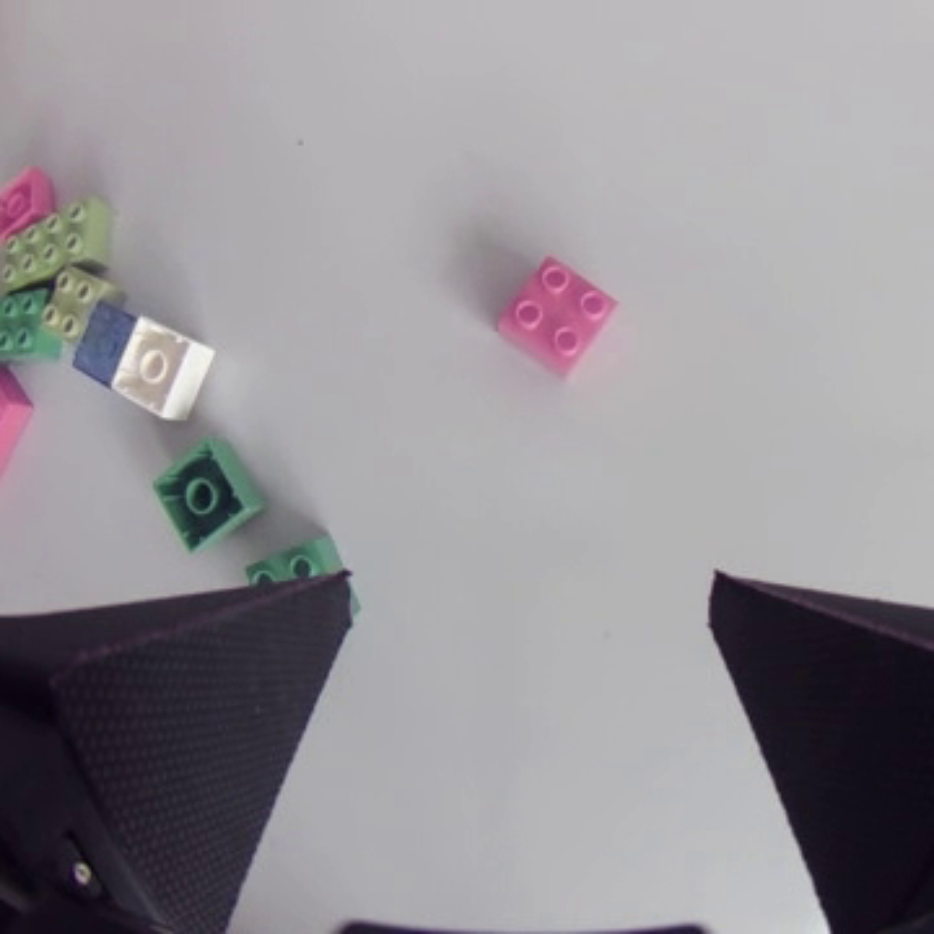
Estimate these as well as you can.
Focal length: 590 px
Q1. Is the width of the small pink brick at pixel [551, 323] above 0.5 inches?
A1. yep

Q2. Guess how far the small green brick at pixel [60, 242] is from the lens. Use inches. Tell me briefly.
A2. Depth: 7.6 inches.

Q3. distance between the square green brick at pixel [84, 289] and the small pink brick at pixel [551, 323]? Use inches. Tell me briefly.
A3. Straight line: 7.9 inches.

